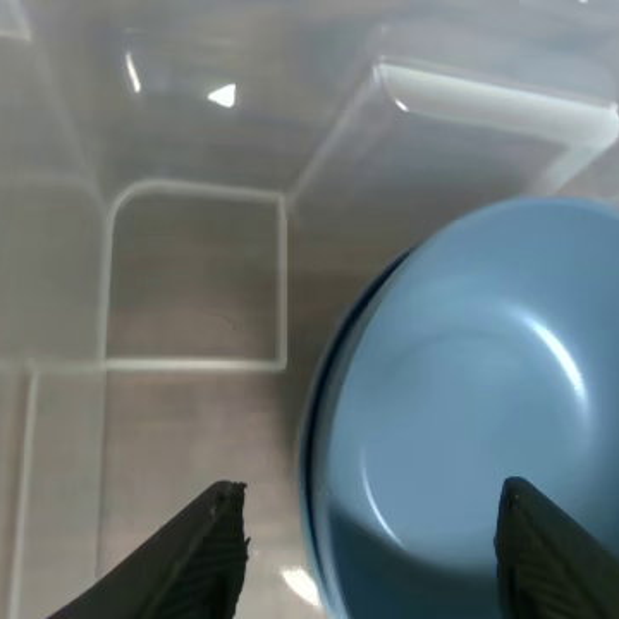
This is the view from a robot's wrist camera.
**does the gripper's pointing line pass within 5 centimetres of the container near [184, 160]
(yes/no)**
No

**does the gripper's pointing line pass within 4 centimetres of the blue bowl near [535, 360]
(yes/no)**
No

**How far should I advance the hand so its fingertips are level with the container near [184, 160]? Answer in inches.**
5 inches

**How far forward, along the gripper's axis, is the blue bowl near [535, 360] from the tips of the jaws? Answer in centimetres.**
11 centimetres

